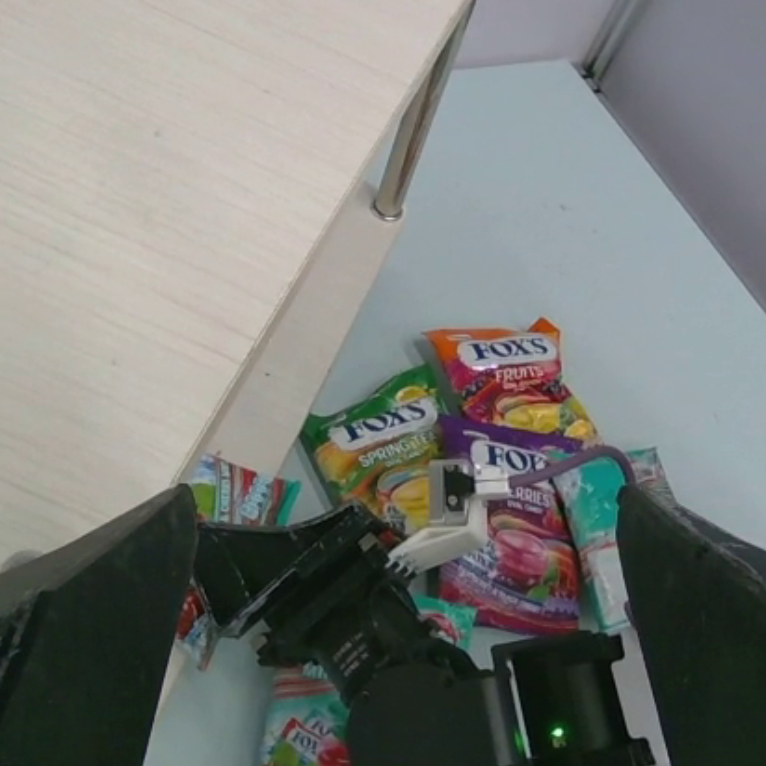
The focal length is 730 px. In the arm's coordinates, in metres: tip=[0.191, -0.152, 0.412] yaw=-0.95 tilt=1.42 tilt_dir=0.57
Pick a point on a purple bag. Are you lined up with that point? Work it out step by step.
Purple bag: at (521, 581)
Going straight down, the gripper lands at: (255, 729)
Offset right in the picture ~ 0.187 m
Offset up in the picture ~ 0.106 m
Picture right, in the arm's axes = (cos(yaw), sin(yaw)) = (cos(-0.95), sin(-0.95)) = (0.582, -0.813)
Picture up, in the arm's axes = (-sin(yaw), cos(yaw)) = (0.813, 0.582)
Move = offset right * picture right + offset up * picture up = 0.187 * (0.582, -0.813) + 0.106 * (0.813, 0.582) = (0.195, -0.090) m
Target = tip + move = (0.191, -0.152) + (0.195, -0.090) = (0.386, -0.242) m
Length of the move = sqrt(0.195**2 + (-0.090)**2) = 0.215 m
Lined up (within 0.02 m)? 0.215 >= 0.02, so no
